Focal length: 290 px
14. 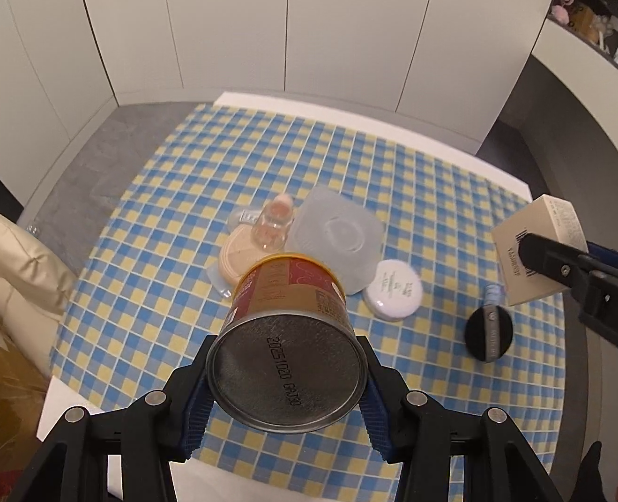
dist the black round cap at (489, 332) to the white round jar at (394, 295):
10.4 cm
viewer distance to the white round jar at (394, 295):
24.6 cm
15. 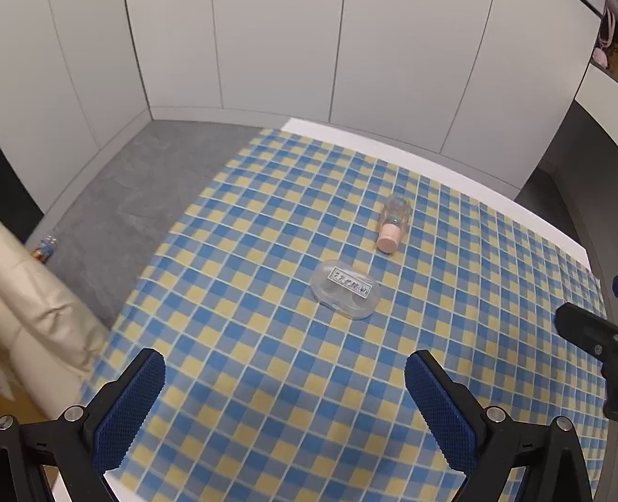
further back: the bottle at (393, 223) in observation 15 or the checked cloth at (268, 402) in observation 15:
the bottle
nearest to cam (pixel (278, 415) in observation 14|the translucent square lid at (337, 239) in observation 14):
pixel (278, 415) in observation 14
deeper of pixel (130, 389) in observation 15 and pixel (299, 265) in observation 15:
pixel (299, 265) in observation 15
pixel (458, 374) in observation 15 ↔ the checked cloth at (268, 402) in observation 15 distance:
15.6 cm
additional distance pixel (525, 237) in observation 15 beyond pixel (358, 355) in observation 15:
10.0 cm
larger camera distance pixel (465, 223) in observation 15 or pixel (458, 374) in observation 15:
pixel (465, 223) in observation 15
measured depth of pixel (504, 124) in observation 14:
143.0 cm
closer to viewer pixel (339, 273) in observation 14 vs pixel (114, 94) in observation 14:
pixel (339, 273) in observation 14
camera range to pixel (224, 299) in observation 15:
22.2 cm
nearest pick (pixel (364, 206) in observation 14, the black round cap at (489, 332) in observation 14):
the black round cap at (489, 332) in observation 14
